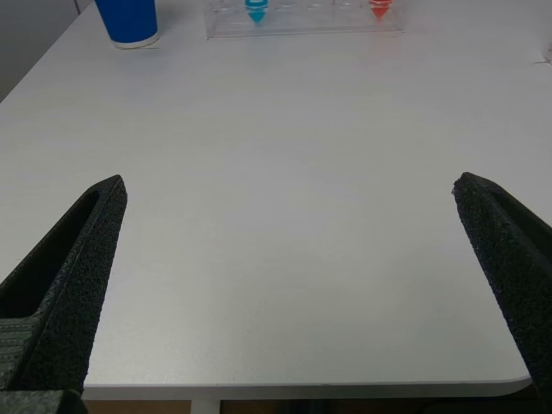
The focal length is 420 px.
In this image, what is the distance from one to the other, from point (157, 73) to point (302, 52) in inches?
6.35

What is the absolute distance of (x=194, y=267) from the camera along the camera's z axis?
0.263 metres

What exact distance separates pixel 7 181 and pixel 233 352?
0.790 ft

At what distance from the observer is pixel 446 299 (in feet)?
0.793

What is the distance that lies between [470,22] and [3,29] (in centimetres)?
75.8

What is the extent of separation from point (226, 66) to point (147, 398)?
13.53 inches

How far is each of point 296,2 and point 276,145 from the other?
0.263m

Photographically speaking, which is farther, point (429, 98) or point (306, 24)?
point (306, 24)

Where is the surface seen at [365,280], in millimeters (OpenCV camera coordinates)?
(53, 44, 252)

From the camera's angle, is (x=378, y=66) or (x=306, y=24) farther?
(x=306, y=24)

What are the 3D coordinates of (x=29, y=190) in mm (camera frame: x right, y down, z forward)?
(-193, -13, 319)

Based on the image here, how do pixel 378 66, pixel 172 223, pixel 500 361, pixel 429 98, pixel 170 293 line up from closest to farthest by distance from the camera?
pixel 500 361 → pixel 170 293 → pixel 172 223 → pixel 429 98 → pixel 378 66

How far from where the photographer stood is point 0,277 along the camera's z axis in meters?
0.263

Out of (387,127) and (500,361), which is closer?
(500,361)

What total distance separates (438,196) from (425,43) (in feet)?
0.837

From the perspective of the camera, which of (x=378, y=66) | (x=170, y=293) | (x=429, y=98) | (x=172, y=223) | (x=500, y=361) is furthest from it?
(x=378, y=66)

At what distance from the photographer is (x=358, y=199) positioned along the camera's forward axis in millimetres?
300

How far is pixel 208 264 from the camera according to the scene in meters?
0.264

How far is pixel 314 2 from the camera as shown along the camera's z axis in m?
0.520

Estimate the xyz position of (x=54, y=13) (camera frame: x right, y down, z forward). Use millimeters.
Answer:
(-386, -337, 702)

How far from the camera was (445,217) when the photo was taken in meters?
0.286

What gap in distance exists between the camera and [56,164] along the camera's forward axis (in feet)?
1.118

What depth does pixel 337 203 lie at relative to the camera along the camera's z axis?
0.299m
